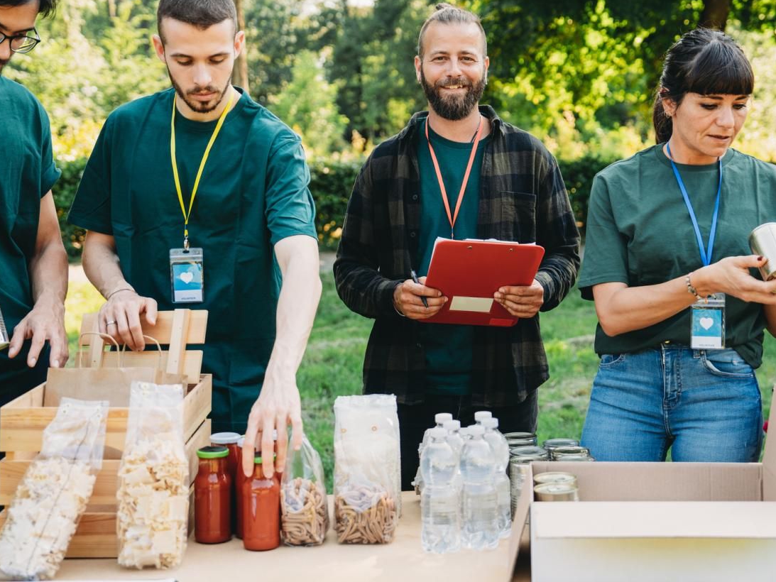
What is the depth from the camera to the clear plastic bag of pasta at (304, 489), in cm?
210.4
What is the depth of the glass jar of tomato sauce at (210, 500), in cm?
210.0
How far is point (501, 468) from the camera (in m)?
2.111
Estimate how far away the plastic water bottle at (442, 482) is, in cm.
207.6
